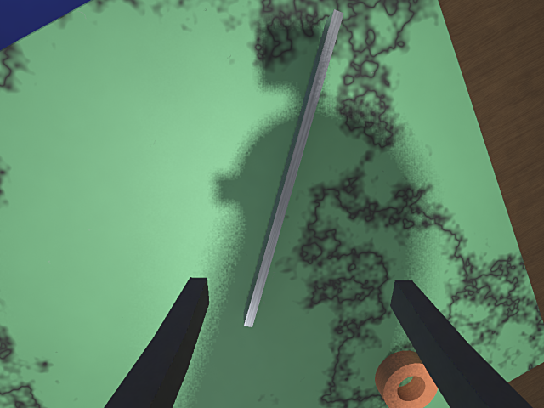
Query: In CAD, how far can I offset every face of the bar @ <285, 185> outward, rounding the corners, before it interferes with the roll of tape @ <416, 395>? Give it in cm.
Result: 16.0 centimetres
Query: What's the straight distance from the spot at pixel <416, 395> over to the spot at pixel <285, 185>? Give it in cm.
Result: 27.8 centimetres
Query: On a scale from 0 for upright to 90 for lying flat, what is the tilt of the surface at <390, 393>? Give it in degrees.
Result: 90°
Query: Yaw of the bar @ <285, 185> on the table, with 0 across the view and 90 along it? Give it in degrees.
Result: 74°
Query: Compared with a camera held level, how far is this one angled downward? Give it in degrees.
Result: 77°
